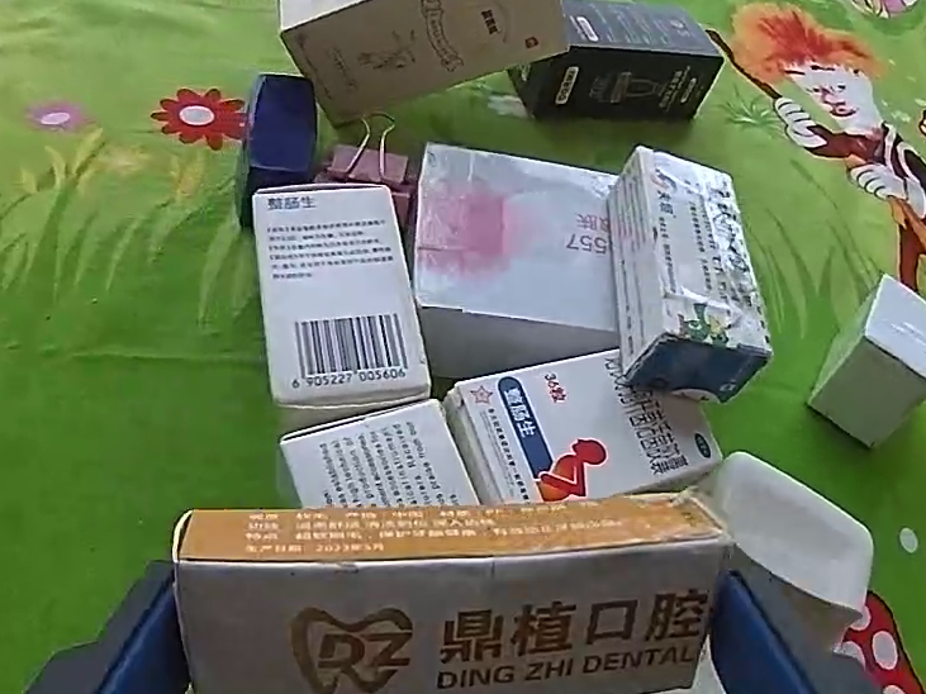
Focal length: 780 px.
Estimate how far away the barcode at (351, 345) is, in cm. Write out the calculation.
Real size ≈ 2.6 cm
Edges: (298, 350), (403, 341)
Apparent size = sqrt((403 - 298)^2 + (350 - 341)^2) = 105 px
Depth = focal length * real size / apparent size = 780 * 2.6 / 105 = 19.3 cm
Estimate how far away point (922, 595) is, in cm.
23.8
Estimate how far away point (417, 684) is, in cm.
10.5
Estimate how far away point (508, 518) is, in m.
0.11
